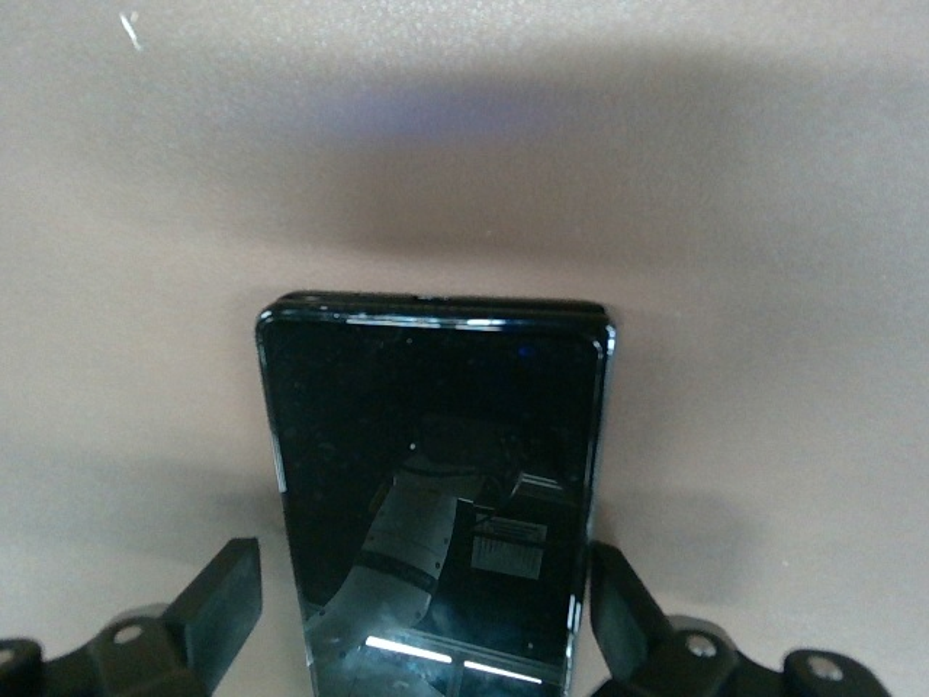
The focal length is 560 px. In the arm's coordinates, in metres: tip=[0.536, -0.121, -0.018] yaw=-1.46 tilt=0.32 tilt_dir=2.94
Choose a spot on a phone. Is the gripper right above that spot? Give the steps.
Phone: pixel (433, 420)
Spot straight below the gripper: (431, 555)
Error right in the image: about 0.007 m
Error up in the image: about 0.061 m
Image right, in the arm's axes = (cos(yaw), sin(yaw)) = (cos(-1.46), sin(-1.46)) = (0.111, -0.994)
Image up, in the arm's axes = (-sin(yaw), cos(yaw)) = (0.994, 0.111)
Move = error right * image right + error up * image up = 0.007 * (0.111, -0.994) + 0.061 * (0.994, 0.111) = (0.061, 0.000) m
New position = tip + move = (0.536, -0.121) + (0.061, 0.000) = (0.597, -0.121) m
Distance to move = sqrt(0.061^2 + 0.000^2) = 0.061 m
Lined up (within 0.02 m)? 0.061 >= 0.02, so no
